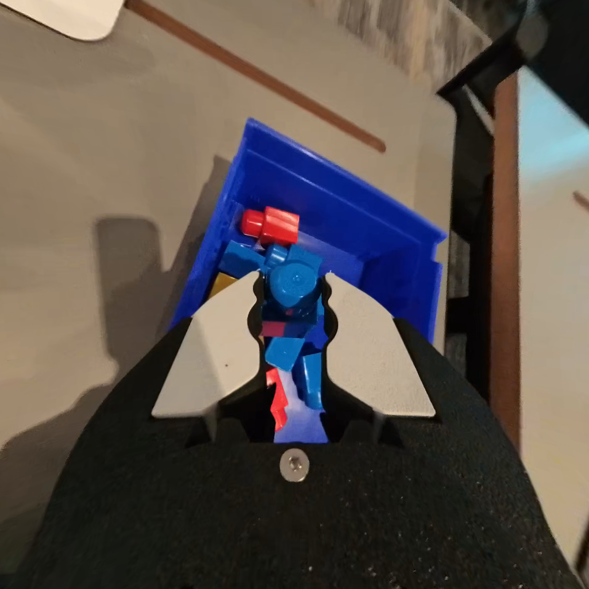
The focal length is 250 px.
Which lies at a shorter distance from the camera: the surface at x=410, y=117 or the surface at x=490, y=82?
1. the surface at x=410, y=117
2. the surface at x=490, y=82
1.
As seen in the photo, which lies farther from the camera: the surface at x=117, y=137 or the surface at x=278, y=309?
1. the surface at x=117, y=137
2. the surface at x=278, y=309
1.
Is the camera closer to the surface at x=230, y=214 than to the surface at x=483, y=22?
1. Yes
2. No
1.
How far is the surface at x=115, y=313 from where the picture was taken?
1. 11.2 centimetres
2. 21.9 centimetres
2.
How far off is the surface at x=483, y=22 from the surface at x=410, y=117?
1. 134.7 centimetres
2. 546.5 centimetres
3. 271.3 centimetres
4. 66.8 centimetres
3.
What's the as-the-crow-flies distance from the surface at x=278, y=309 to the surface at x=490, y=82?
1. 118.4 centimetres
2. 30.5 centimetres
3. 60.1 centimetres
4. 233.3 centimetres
1.
